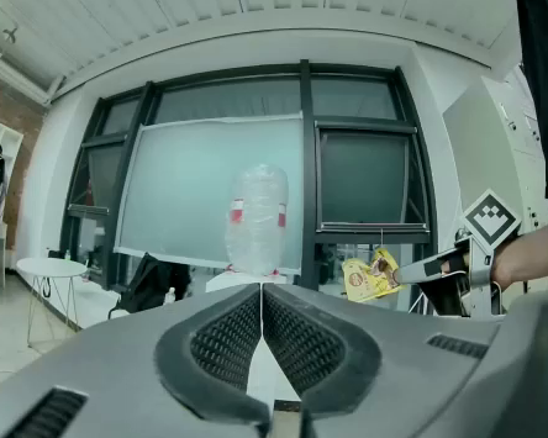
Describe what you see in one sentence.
My gripper's jaws point into a bright room with large dark-framed windows, where a clear plastic-wrapped object stands in the middle and a person's hand on the right works a hand-held gripper next to a yellow bag.
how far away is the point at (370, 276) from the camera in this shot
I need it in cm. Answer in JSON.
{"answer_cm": 29}
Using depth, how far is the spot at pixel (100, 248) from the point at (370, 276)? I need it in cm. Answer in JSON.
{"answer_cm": 244}
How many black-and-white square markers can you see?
Just one
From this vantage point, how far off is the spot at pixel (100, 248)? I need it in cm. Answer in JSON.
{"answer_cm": 159}
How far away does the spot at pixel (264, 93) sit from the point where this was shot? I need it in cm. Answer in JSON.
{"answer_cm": 166}
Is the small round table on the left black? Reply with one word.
White
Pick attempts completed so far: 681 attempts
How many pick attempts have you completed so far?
681 attempts
